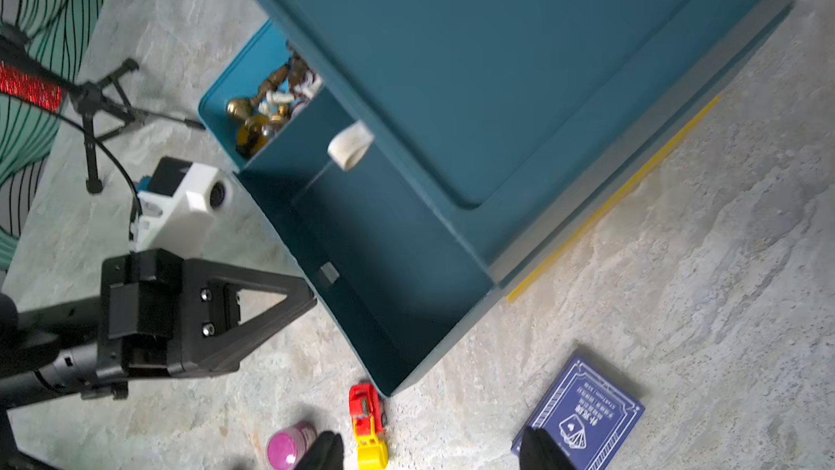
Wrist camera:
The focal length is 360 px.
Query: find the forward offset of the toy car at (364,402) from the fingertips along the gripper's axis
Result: approx. 16.9 centimeters
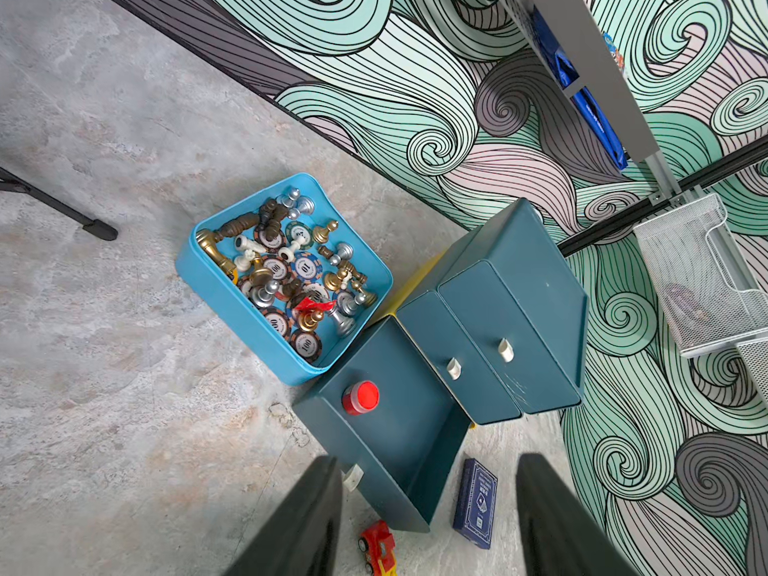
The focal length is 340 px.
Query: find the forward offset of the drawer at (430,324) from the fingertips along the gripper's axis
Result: approx. 28.1 centimeters
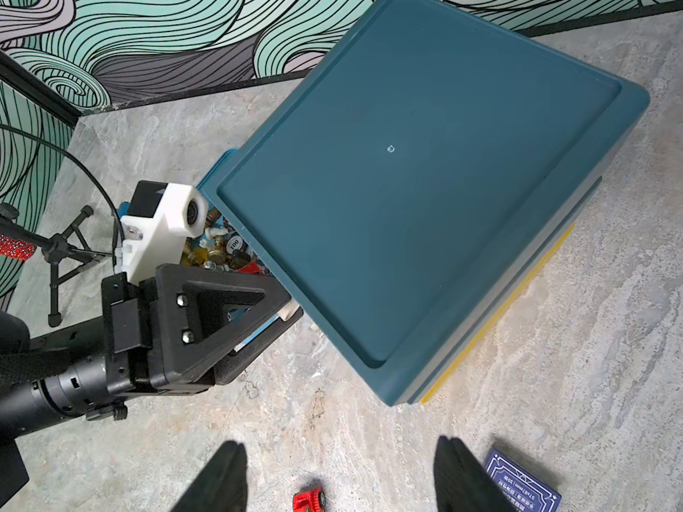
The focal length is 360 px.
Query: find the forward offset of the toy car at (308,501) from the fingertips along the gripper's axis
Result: approx. 16.0 centimeters
